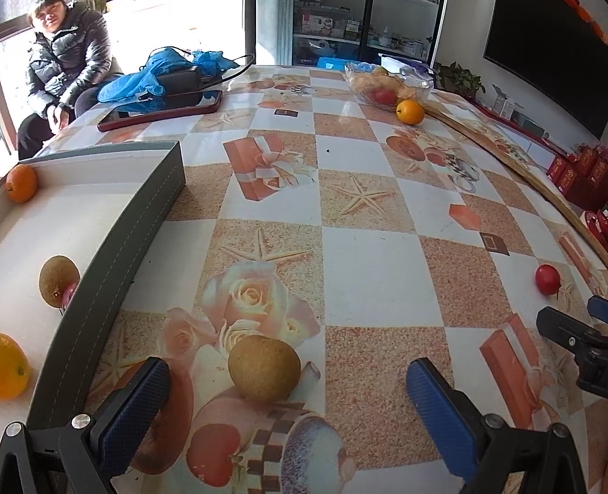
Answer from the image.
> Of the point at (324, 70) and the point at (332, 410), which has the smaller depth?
The point at (332, 410).
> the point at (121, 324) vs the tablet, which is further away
The tablet.
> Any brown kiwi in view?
Yes.
